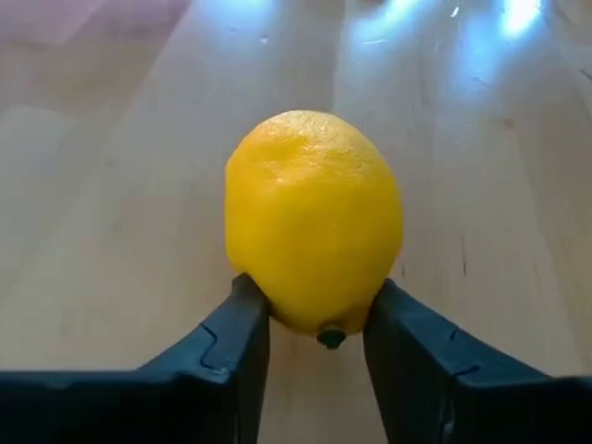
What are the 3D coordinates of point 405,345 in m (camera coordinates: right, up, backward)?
(0.020, -0.023, -0.076)

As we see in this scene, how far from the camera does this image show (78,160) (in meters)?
0.157

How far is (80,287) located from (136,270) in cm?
1.8

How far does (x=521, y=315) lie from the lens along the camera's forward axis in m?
0.141

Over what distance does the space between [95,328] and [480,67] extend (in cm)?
23.8

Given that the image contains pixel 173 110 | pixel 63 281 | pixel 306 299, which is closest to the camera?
pixel 306 299

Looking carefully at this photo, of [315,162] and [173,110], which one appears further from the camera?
[173,110]

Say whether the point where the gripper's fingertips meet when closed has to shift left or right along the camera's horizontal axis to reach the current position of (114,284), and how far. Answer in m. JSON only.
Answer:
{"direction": "left", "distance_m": 0.066}

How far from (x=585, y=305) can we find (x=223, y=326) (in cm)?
13.9

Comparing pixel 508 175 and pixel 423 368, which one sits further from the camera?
pixel 508 175

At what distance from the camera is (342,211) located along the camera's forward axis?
0.288 feet

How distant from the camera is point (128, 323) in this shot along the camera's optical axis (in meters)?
0.121

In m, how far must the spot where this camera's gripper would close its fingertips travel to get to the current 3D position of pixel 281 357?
0.026

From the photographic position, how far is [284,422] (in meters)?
0.111

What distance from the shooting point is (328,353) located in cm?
12.4

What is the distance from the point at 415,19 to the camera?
261mm

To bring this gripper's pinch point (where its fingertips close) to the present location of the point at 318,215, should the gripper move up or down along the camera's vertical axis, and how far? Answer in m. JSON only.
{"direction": "up", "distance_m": 0.022}

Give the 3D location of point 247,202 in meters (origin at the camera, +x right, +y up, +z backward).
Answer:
(-0.012, 0.005, -0.096)

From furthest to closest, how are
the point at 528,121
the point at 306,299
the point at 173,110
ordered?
the point at 528,121, the point at 173,110, the point at 306,299

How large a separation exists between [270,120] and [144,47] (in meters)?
0.141

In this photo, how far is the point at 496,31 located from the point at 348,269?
0.824 ft

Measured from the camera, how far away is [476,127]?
201 mm

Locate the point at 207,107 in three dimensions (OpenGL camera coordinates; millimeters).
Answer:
(-41, 53, -185)

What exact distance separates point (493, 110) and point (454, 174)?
59mm

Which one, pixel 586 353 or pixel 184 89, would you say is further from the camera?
pixel 184 89

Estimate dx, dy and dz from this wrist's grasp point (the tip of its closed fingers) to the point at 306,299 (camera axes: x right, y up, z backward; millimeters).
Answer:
(-4, 3, 21)

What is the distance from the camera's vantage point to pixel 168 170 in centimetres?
16.0
